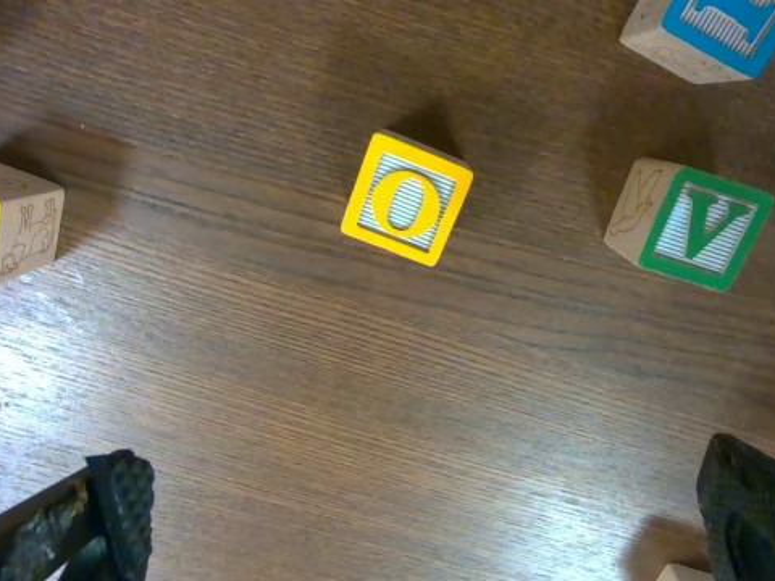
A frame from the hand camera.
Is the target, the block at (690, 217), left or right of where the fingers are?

right

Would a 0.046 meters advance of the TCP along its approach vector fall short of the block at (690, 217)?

yes

